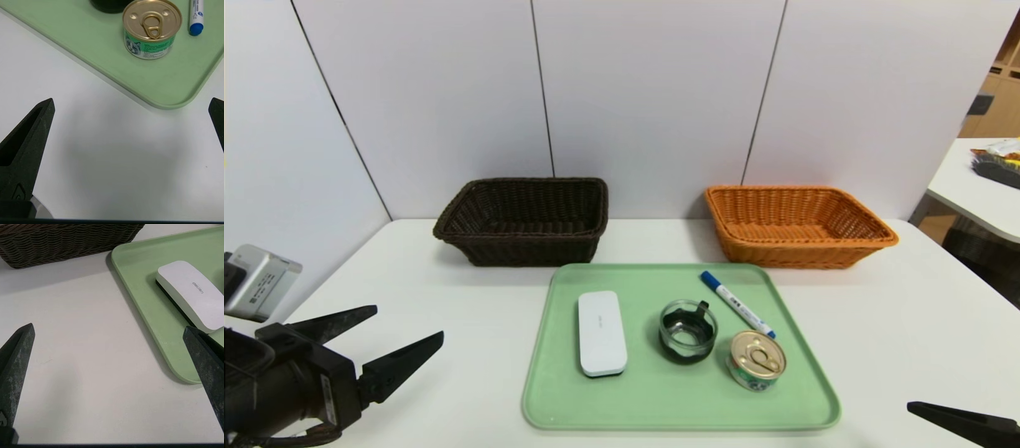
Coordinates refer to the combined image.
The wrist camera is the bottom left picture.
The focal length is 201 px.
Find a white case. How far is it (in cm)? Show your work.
Location: (195, 294)
Edge pixels: (169, 263), (222, 326)
Span in the image = sqrt((222 - 169)**2 + (326 - 263)**2) = 82 px
Physical span ~ 12.8 cm
Distance = focal length * physical span / span in the image = 201 * 12.8 / 82 = 31.4 cm
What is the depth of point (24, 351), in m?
0.10
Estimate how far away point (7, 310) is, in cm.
30.1
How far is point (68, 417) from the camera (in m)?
0.23
